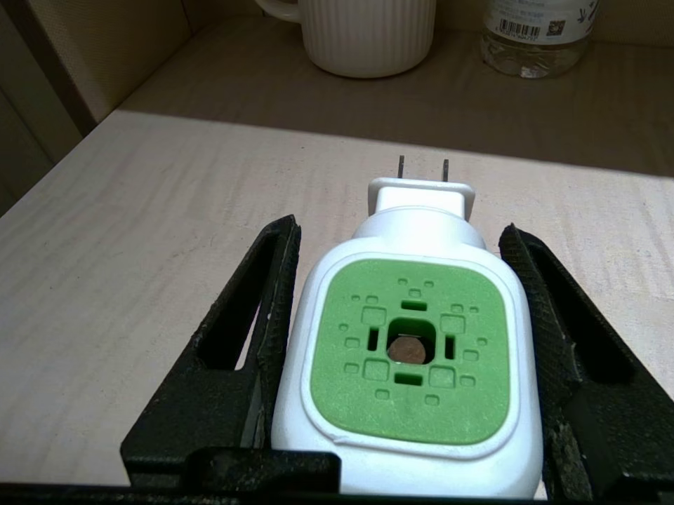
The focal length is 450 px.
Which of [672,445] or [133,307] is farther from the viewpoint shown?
[133,307]

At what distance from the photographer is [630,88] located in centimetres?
27.8

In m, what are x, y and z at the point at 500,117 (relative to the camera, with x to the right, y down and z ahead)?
(0.099, -0.081, 0.267)

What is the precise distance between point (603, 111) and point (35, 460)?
1.075 ft

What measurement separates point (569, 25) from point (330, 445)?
291 mm

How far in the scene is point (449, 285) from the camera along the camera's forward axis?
0.081m

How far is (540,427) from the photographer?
0.237 feet

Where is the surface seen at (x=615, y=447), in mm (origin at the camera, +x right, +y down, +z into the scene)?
(39, 27, 60)

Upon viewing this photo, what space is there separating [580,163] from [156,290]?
223 millimetres

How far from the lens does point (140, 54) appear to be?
1.044 feet

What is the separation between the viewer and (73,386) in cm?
17.9

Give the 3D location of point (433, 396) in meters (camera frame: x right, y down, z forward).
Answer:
(0.015, 0.023, 0.070)

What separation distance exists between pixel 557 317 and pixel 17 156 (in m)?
0.783

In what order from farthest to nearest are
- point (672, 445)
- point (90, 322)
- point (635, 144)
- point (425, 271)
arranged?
point (635, 144)
point (90, 322)
point (425, 271)
point (672, 445)

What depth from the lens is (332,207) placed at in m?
0.229

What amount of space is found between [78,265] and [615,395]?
222mm

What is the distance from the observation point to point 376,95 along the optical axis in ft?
0.964

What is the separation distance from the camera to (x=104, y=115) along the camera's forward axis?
30.1cm

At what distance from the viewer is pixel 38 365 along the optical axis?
0.185 meters

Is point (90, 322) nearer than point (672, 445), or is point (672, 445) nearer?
point (672, 445)

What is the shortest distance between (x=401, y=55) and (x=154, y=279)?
20.9cm

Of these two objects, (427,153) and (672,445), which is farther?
(427,153)

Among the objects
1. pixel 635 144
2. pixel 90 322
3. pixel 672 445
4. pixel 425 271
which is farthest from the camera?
pixel 635 144
